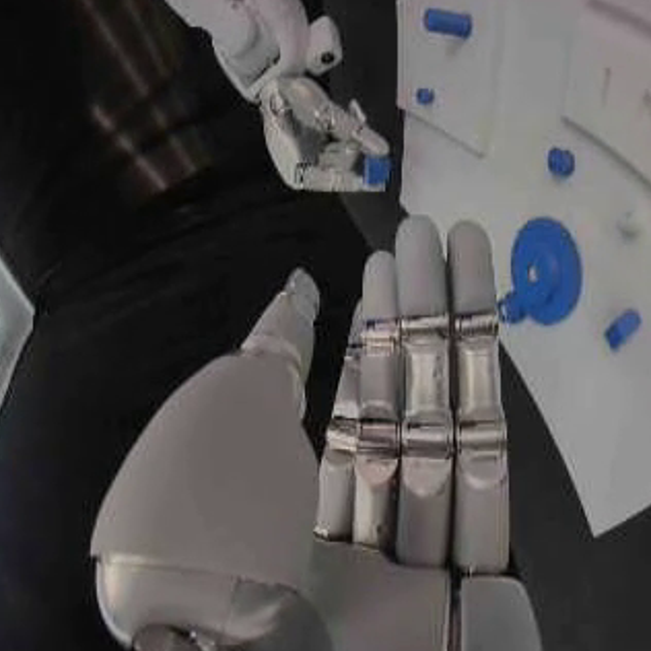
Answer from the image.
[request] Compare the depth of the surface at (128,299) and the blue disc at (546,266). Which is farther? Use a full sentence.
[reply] Between the surface at (128,299) and the blue disc at (546,266), the one lying at greater depth is the surface at (128,299).
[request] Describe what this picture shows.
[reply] A grey robot hand is open in the foreground while another robot hand holds a small blue piece, with more blue parts lying on a white surface beside them.
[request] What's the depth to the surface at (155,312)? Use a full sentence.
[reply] Seen from the camera, the surface at (155,312) lies at a depth of 96cm.
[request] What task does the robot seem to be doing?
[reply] Picking up or sorting small parts
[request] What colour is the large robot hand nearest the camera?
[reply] The hand is grey with shiny silver joints.
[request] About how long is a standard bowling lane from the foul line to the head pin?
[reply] It is about 60 feet, or roughly 18 metres.
